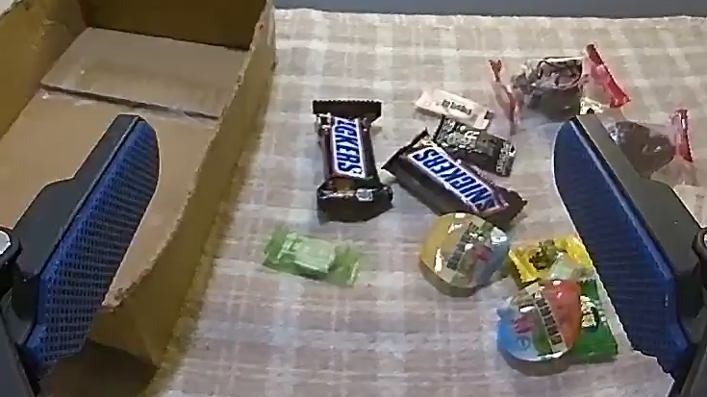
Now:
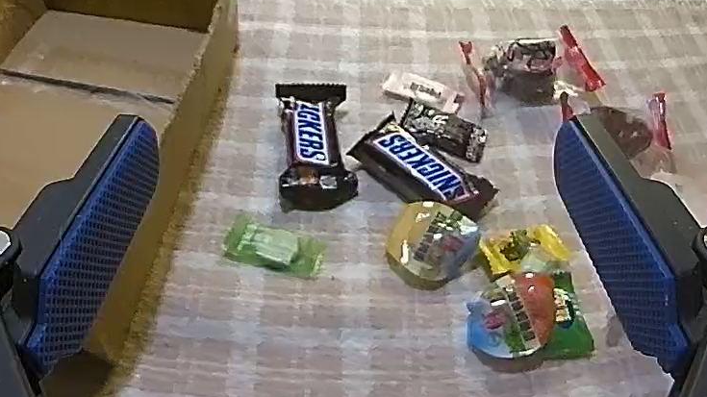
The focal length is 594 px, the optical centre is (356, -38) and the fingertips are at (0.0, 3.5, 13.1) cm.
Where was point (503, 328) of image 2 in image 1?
[532, 332]
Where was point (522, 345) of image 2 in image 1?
[550, 349]
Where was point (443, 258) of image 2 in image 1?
[475, 266]
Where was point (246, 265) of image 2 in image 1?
[285, 273]
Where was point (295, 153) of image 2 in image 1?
[333, 166]
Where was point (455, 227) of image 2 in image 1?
[486, 237]
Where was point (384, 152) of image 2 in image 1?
[418, 166]
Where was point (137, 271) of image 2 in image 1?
[176, 278]
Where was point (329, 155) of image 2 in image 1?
[365, 168]
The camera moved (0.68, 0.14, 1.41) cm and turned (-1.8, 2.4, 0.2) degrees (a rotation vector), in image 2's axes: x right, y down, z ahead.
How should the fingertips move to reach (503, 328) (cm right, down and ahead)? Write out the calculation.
In image 1: (532, 332)
Lens distortion: too large to triangulate
Depth ≈ 21.4 cm
Right of the camera ≈ 6.3 cm
Down from the camera ≈ 15.7 cm
From the fingertips = (right, down, depth) - fingertips = (6.3, 15.7, 21.4) - (0.0, 3.5, 13.1) = (6.3, 12.2, 8.3) cm
If I closed now, would that point be between the fingertips? no
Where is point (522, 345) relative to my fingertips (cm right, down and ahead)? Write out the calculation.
In image 1: (550, 349)
Lens distortion: too large to triangulate
Depth ≈ 20.7 cm
Right of the camera ≈ 7.1 cm
Down from the camera ≈ 16.3 cm
From the fingertips = (right, down, depth) - fingertips = (7.1, 16.3, 20.7) - (0.0, 3.5, 13.1) = (7.1, 12.8, 7.6) cm
If I closed now, would that point be between the fingertips? no
